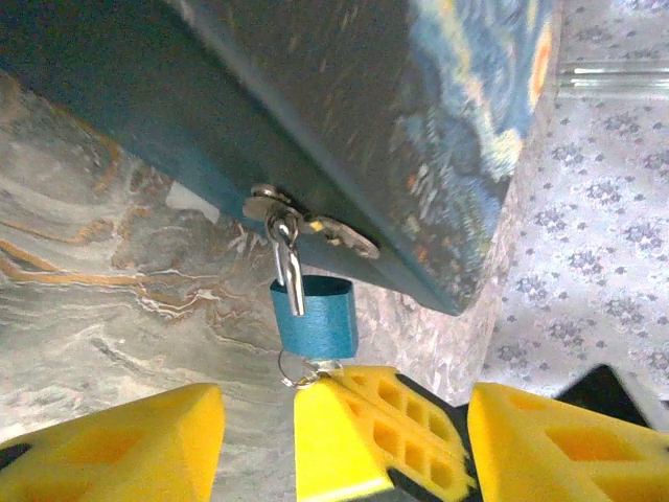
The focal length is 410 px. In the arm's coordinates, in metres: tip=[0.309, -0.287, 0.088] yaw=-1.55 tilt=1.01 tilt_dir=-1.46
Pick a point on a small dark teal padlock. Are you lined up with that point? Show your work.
Small dark teal padlock: pixel (324, 334)
Where the gripper would land if it went straight down: (151, 317)
Offset right in the picture ~ 0.023 m
Offset up in the picture ~ 0.000 m
Picture right, in the arm's axes = (cos(yaw), sin(yaw)) = (cos(-1.55), sin(-1.55)) = (0.021, -1.000)
Picture up, in the arm's axes = (-sin(yaw), cos(yaw)) = (1.000, 0.021)
Move = offset right * picture right + offset up * picture up = 0.023 * (0.021, -1.000) + 0.000 * (1.000, 0.021) = (0.000, -0.023) m
Target = tip + move = (0.309, -0.287) + (0.000, -0.023) = (0.309, -0.310) m
Length of the move = sqrt(0.000**2 + (-0.023)**2) = 0.023 m
Lined up (within 0.02 m)? 0.023 >= 0.02, so no
